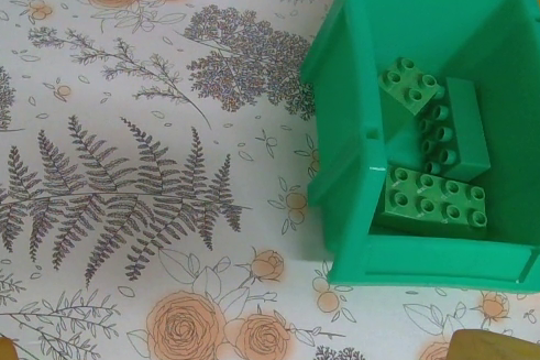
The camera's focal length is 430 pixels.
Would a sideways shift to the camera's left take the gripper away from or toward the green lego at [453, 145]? away from
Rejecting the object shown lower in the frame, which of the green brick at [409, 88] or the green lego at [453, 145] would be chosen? the green brick
